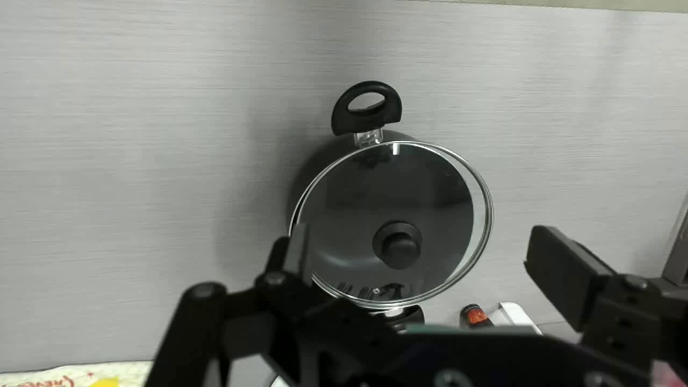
Judging by depth only, is the spot at pixel (x=282, y=221) nearer to the viewer than the knob located at (x=401, y=252)? Yes or no?
=> no
how far is it the knob located at (x=401, y=252) to the spot at pixel (x=122, y=217)
Measure in mm.
=> 383 mm
Guess how far the spot at pixel (x=503, y=261) is from the lens. Measure in mm.
=> 701 mm
The spot at pixel (x=427, y=185) and the spot at pixel (x=329, y=371): which of them is farther from the lens?
=> the spot at pixel (x=427, y=185)
Depth to the spot at pixel (x=122, y=217), please. Measure in mm.
=> 544 mm
